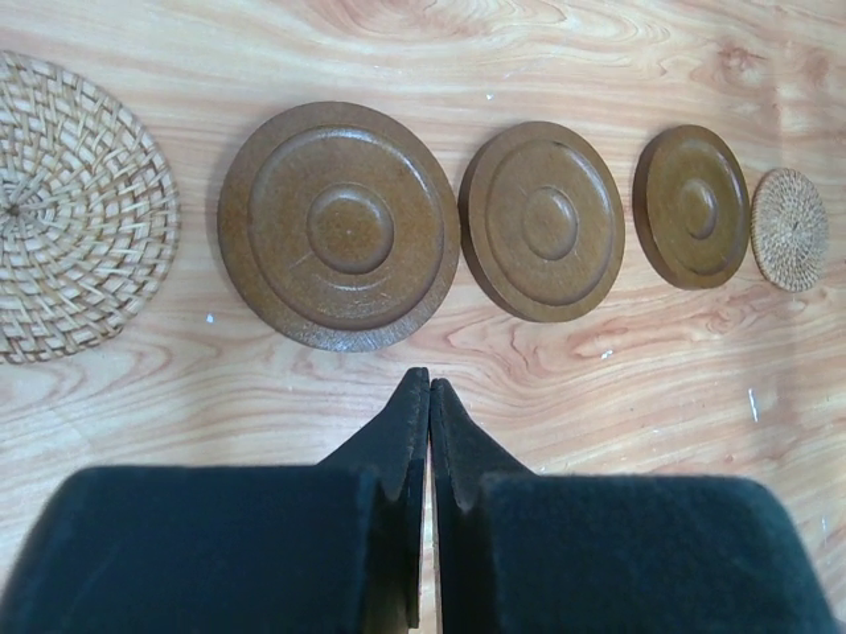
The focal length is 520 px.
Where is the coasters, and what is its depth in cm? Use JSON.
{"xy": [339, 225], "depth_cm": 22.7}
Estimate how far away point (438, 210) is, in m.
0.248
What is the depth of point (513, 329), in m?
0.279
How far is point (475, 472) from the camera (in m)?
0.080
